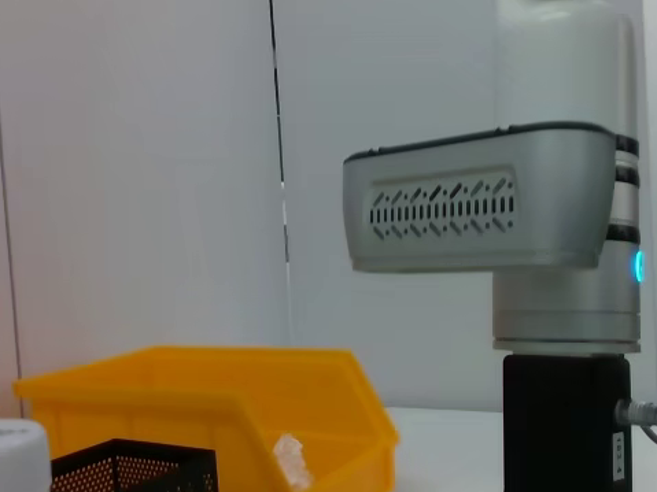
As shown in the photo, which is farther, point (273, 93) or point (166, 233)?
point (273, 93)

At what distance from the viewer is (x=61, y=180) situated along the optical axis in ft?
2.184

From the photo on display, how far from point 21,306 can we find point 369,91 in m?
0.454

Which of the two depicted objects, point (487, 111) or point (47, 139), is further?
point (487, 111)

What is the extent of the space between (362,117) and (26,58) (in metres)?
0.387

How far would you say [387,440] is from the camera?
1.830ft

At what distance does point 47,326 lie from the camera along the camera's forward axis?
645 mm

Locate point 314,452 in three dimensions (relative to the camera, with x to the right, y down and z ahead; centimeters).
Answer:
(-1.0, 14.5, 58.2)

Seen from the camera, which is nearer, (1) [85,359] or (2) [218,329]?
(1) [85,359]

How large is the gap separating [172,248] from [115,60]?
0.574 feet

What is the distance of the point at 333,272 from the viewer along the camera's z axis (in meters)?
0.942

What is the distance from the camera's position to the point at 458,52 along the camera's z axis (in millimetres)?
878

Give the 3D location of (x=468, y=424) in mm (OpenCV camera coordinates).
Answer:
(139, 177, 825)

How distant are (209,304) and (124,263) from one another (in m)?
0.130

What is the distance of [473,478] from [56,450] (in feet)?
1.035

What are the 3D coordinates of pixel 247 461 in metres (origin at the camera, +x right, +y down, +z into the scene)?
(-0.045, 0.120, 0.467)

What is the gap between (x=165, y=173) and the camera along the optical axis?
0.780m

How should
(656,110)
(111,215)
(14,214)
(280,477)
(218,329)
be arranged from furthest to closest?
(656,110) → (218,329) → (111,215) → (14,214) → (280,477)

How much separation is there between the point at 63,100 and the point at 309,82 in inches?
13.39

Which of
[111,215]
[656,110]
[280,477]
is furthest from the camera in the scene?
[656,110]

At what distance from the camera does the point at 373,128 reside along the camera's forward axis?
3.011 feet

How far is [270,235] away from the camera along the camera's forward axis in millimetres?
942

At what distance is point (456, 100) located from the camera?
880mm
